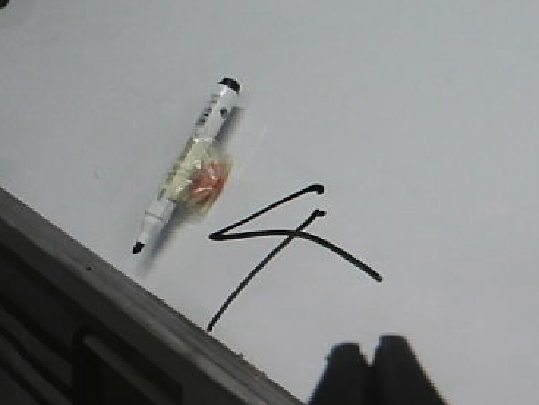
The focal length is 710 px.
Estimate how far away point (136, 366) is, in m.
0.567
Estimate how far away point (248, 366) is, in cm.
39.5
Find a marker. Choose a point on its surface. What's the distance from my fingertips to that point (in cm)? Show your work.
Where the fingertips would meet: at (377, 393), depth ≈ 11.7 cm
Marker: at (177, 184), depth ≈ 45.4 cm
Forward = object depth − fingertip depth = 45.4 − 11.7 = 33.7 cm
Right of the fingertips ≈ -12.5 cm
Down from the fingertips ≈ -4.1 cm
Total distance = √(forward² + right² + down²) = √(33.7² + (-12.5)² + (-4.1)²) = 36.2 cm
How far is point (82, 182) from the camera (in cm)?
52.3
